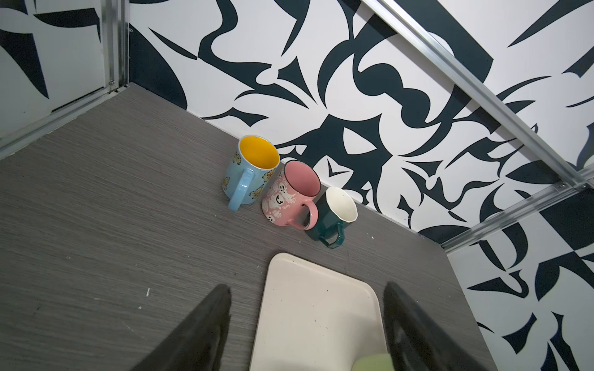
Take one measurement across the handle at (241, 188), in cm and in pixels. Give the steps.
True size ≈ 7.8 cm
Endpoints: (232, 210), (250, 169)
Apparent size = √((250 - 232)² + (210 - 169)²) = 45 px
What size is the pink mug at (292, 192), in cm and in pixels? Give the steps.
True size ≈ 13.0 cm
Endpoints: (286, 225), (298, 161)
Apparent size = √((298 - 286)² + (225 - 161)²) = 65 px
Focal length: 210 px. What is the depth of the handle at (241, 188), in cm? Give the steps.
Distance from the camera = focal length × true size / apparent size = 210 × 7.8 / 45 = 36.4 cm
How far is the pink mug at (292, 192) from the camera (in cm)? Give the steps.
Distance from the camera = focal length × true size / apparent size = 210 × 13.0 / 65 = 42.0 cm
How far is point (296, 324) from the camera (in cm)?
35.5
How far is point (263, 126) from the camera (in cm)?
57.8
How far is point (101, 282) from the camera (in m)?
0.264
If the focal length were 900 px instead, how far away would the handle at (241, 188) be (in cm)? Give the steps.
Distance from the camera = focal length × true size / apparent size = 900 × 7.8 / 45 = 156.0 cm
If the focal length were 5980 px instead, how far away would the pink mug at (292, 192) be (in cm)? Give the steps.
Distance from the camera = focal length × true size / apparent size = 5980 × 13.0 / 65 = 1196.0 cm
